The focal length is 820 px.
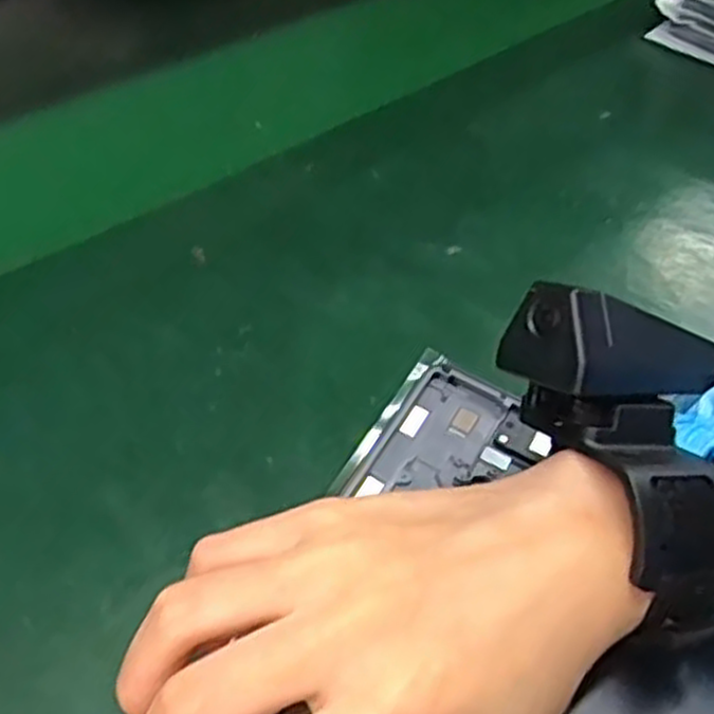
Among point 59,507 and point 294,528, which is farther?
point 59,507

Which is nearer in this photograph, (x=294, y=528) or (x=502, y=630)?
(x=502, y=630)

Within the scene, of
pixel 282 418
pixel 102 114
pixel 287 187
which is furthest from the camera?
pixel 102 114

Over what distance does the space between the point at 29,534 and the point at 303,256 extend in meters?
0.173

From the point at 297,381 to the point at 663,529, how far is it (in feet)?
0.538

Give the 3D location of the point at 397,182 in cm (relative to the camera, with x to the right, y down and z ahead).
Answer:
(2.1, -9.3, 42.9)

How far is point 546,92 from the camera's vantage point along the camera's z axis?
51.1 cm

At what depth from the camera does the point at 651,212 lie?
0.425 meters

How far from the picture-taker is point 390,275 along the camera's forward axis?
15.05 inches

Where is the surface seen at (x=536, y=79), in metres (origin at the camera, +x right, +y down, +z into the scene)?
(0.116, -0.179, 0.521)

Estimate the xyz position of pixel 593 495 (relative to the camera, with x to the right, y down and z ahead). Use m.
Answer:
(0.066, 0.038, 0.232)

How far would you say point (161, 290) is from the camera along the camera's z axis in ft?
1.192

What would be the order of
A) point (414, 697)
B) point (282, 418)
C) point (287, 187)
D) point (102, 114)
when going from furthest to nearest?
point (102, 114) → point (287, 187) → point (282, 418) → point (414, 697)

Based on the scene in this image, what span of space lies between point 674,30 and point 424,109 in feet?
0.725

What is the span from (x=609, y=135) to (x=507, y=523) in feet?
1.089

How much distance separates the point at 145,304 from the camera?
1.173ft

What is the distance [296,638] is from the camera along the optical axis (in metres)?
0.188

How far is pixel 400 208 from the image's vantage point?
1.350ft

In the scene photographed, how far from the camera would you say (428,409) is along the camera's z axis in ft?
1.007

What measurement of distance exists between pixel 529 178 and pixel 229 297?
0.616ft

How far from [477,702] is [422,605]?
0.024m

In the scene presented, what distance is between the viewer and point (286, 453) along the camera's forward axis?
31.2cm

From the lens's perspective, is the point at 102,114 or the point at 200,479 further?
the point at 102,114
